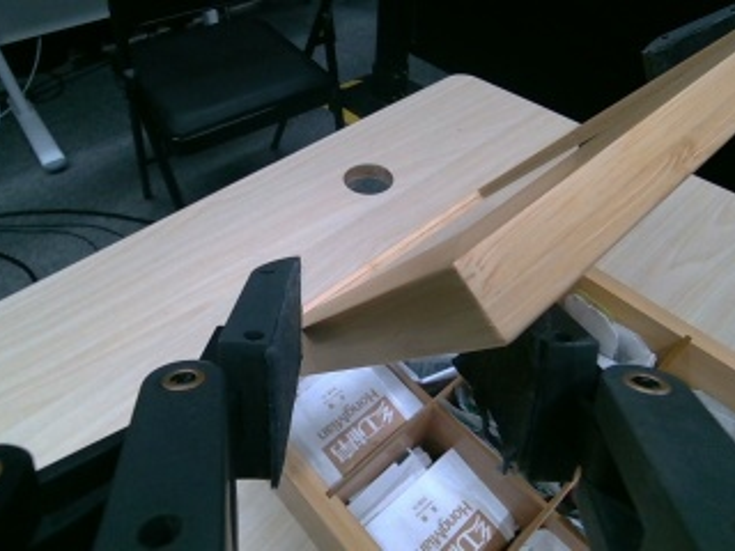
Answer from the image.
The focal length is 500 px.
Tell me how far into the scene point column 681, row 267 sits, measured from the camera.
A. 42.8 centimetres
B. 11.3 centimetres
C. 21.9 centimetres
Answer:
A
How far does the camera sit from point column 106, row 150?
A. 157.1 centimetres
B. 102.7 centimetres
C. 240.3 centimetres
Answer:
A
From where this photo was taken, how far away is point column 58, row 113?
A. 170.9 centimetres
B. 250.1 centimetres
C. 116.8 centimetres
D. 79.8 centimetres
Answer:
A
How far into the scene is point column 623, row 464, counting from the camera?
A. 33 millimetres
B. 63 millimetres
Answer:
B
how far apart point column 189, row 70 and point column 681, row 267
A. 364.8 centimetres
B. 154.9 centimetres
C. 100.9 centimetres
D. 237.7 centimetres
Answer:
C
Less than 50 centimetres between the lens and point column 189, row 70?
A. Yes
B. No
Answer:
B
